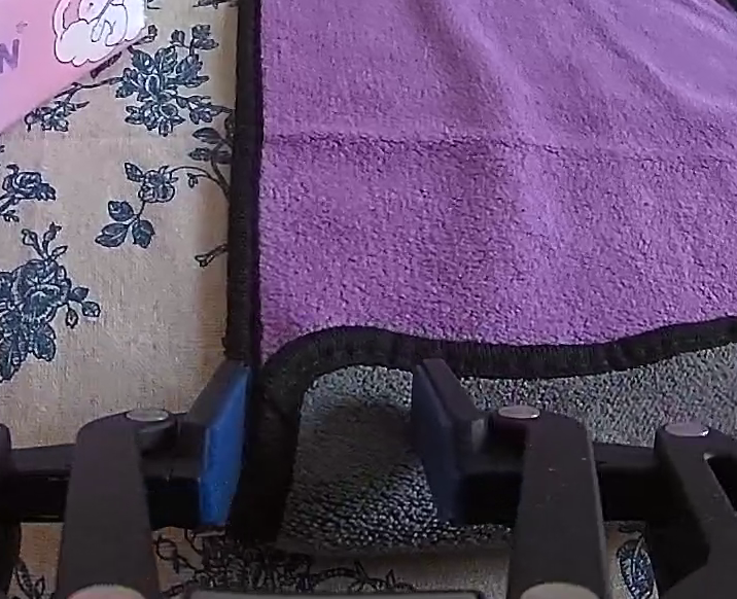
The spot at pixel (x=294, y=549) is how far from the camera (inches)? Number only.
5.6
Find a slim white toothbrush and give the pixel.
no slim white toothbrush visible
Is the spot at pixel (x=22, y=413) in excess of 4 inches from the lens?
yes
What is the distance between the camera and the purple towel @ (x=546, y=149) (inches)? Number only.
10.1
